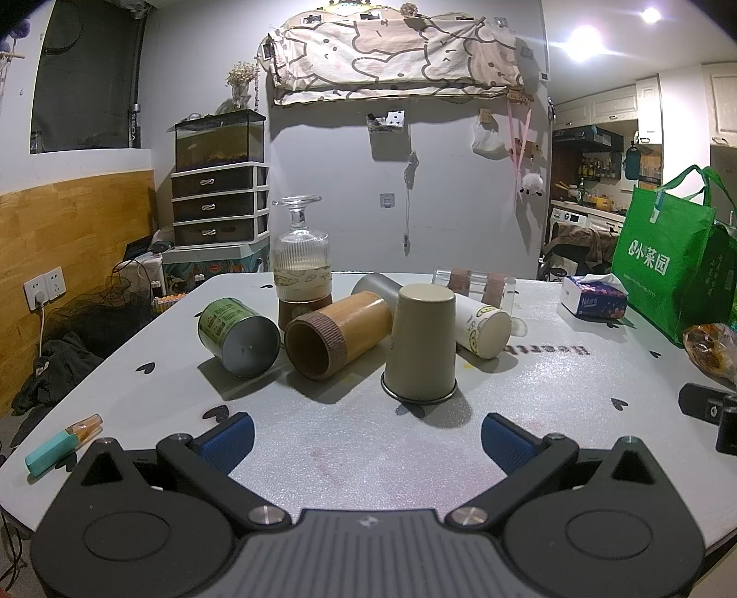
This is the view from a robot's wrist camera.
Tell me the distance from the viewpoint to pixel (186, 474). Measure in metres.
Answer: The camera is 0.071 m from pixel (186, 474).
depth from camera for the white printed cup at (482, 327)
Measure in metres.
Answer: Approximately 0.399 m.
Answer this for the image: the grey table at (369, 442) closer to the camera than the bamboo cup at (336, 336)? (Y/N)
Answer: Y
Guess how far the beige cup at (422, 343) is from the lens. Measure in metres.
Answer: 0.327 m, roughly.
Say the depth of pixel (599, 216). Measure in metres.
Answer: The depth is 2.187 m.
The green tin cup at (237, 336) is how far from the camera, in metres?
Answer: It's 0.353 m away.
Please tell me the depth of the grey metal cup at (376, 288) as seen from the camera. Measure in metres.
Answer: It's 0.469 m away.
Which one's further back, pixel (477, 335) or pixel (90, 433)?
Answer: Pixel (477, 335) is the farther one.
